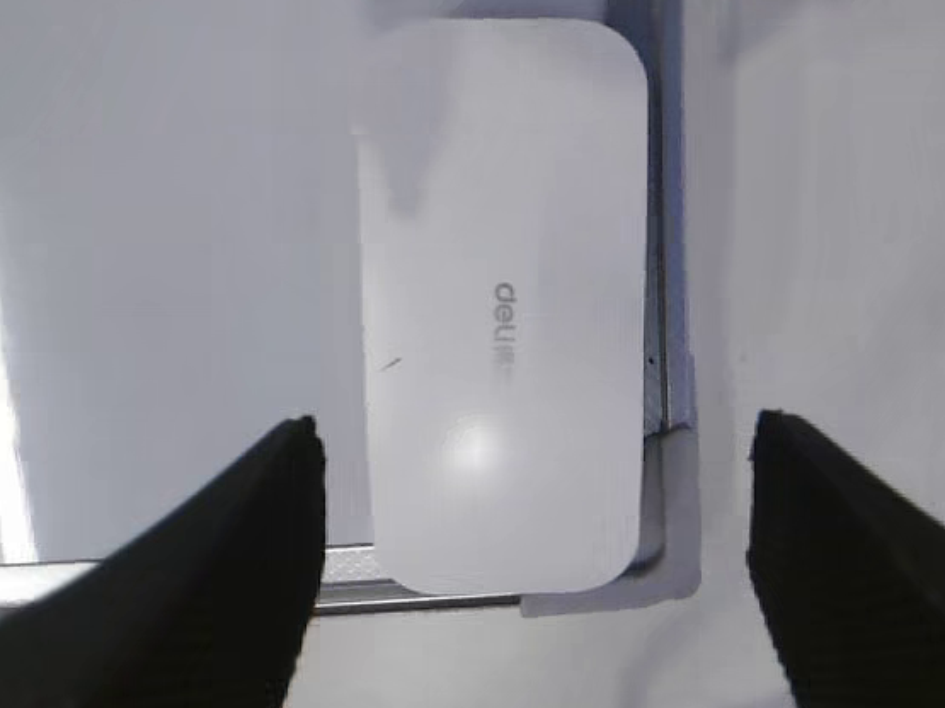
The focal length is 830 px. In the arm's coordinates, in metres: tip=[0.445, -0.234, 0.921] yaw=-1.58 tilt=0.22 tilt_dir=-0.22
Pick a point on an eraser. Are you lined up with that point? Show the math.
Eraser: pixel (501, 354)
Going straight down, the gripper lands at: (516, 359)
Offset right in the picture ~ -0.003 m
Offset up in the picture ~ 0.001 m
Picture right, in the arm's axes = (cos(yaw), sin(yaw)) = (cos(-1.58), sin(-1.58)) = (-0.009, -1.000)
Picture up, in the arm's axes = (-sin(yaw), cos(yaw)) = (1.000, -0.009)
Move = offset right * picture right + offset up * picture up = -0.003 * (-0.009, -1.000) + 0.001 * (1.000, -0.009) = (0.001, 0.003) m
Target = tip + move = (0.445, -0.234) + (0.001, 0.003) = (0.446, -0.231) m
Distance to move = sqrt(0.001**2 + 0.003**2) = 0.003 m
Lined up (within 0.02 m)? 0.003 < 0.02, so yes
